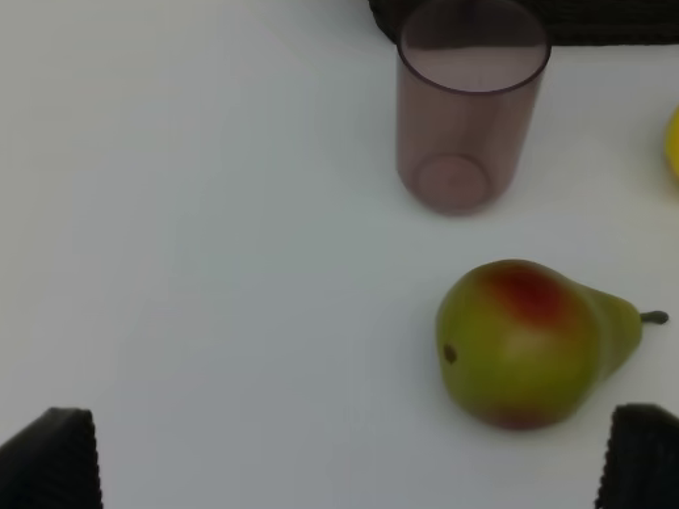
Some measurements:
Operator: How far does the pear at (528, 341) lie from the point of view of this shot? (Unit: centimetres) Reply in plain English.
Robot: From where the picture was taken, the pear at (528, 341) is about 27.9 cm away.
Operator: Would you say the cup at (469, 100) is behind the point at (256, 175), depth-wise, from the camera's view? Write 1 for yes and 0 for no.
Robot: 0
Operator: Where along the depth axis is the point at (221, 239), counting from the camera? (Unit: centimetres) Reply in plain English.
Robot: From the lens, the point at (221, 239) is about 36.6 cm away.
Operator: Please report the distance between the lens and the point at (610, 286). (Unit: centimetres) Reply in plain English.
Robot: The photo places the point at (610, 286) at a depth of 35.4 cm.
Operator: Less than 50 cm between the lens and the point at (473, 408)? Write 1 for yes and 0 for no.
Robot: 1
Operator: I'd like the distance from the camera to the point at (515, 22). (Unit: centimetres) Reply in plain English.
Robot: Seen from the camera, the point at (515, 22) lies at a depth of 32.6 cm.
